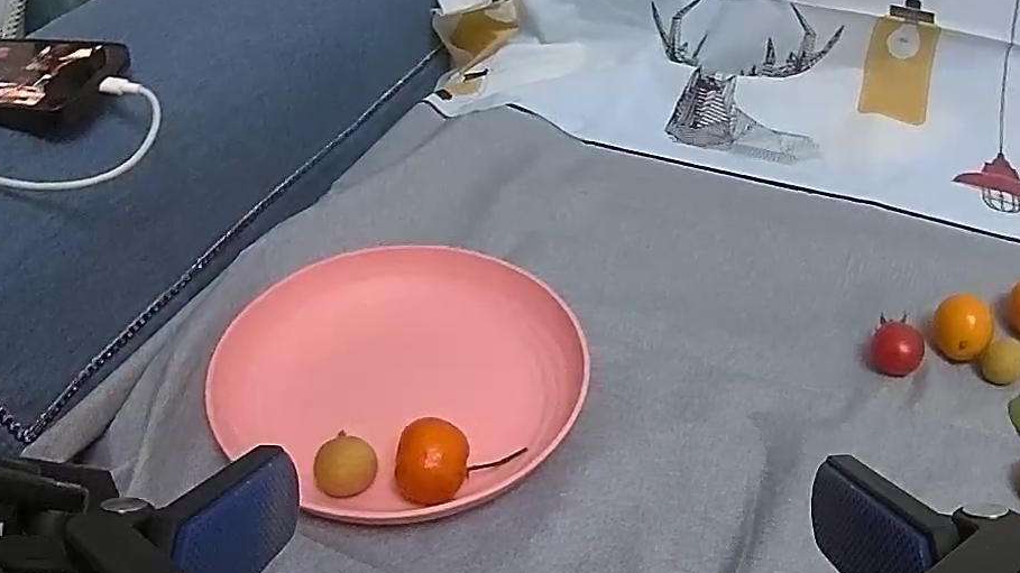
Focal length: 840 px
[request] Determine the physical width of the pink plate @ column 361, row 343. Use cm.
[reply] Close to 19.7 centimetres.
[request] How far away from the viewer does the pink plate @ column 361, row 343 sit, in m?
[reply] The depth is 0.457 metres.
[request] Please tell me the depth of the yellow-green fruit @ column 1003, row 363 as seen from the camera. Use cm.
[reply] 43.1 centimetres from the camera.
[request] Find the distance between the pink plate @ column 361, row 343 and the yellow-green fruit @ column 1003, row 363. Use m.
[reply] 0.365 metres or so.
